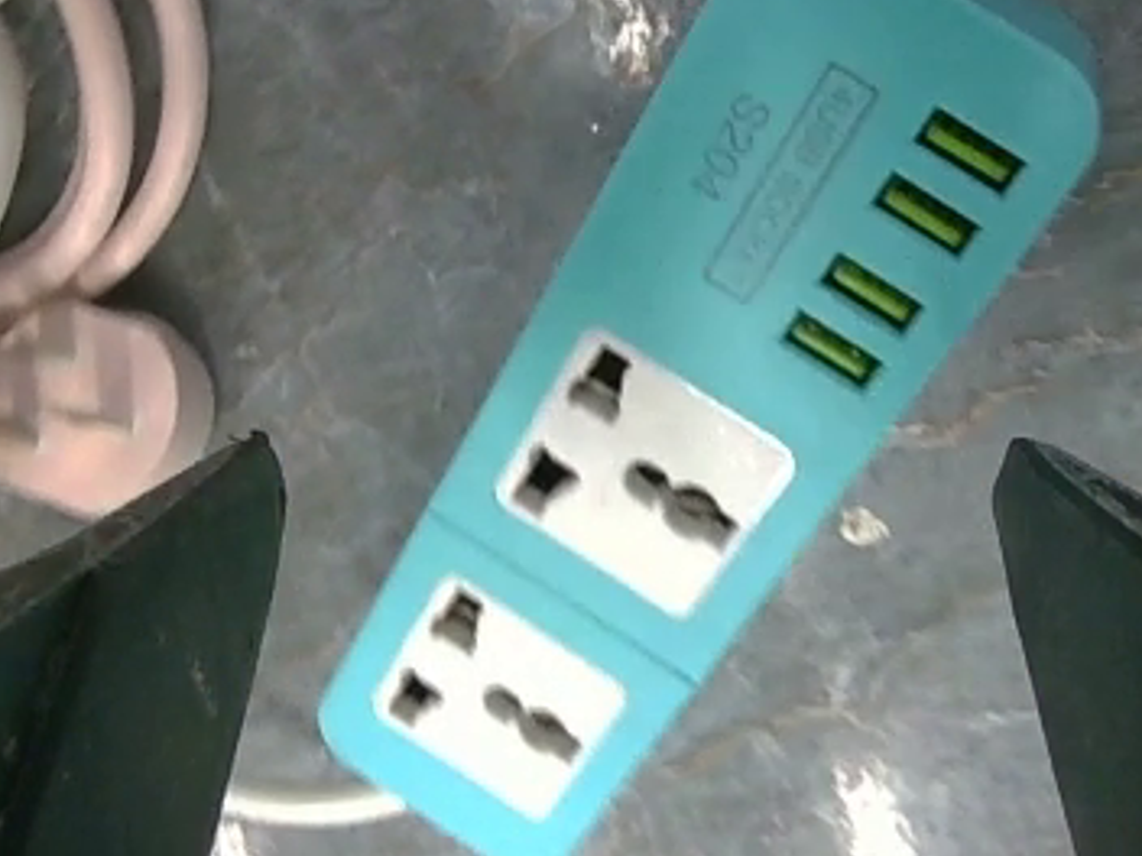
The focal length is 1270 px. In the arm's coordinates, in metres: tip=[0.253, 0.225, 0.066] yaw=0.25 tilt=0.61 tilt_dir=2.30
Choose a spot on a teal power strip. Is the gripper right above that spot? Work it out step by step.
Teal power strip: pixel (715, 393)
Where the gripper would land: (695, 392)
Gap right in the image: about 0.003 m
Gap up in the image: about 0.000 m
Image right, in the arm's axes = (cos(yaw), sin(yaw)) = (cos(0.25), sin(0.25)) = (0.969, 0.247)
Image up, in the arm's axes = (-sin(yaw), cos(yaw)) = (-0.247, 0.969)
Move = gap right * image right + gap up * image up = 0.003 * (0.969, 0.247) + 0.000 * (-0.247, 0.969) = (0.003, 0.001) m
Goal = tip + move = (0.253, 0.225) + (0.003, 0.001) = (0.256, 0.226) m
Distance to move = sqrt(0.003^2 + 0.001^2) = 0.003 m
Lined up (within 0.02 m)? 0.003 < 0.02, so yes
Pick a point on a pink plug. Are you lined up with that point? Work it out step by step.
Pink plug: pixel (79, 403)
Where the gripper would land: (695, 392)
Gap right in the image: about -0.109 m
Gap up in the image: about -0.018 m
Image right, in the arm's axes = (cos(yaw), sin(yaw)) = (cos(0.25), sin(0.25)) = (0.969, 0.247)
Image up, in the arm's axes = (-sin(yaw), cos(yaw)) = (-0.247, 0.969)
Move = gap right * image right + gap up * image up = -0.109 * (0.969, 0.247) + (-0.018) * (-0.247, 0.969) = (-0.101, -0.044) m
Goal = tip + move = (0.253, 0.225) + (-0.101, -0.044) = (0.152, 0.181) m
Distance to move = sqrt((-0.101)^2 + (-0.044)^2) = 0.110 m
Lined up (within 0.02 m)? 0.110 >= 0.02, so no
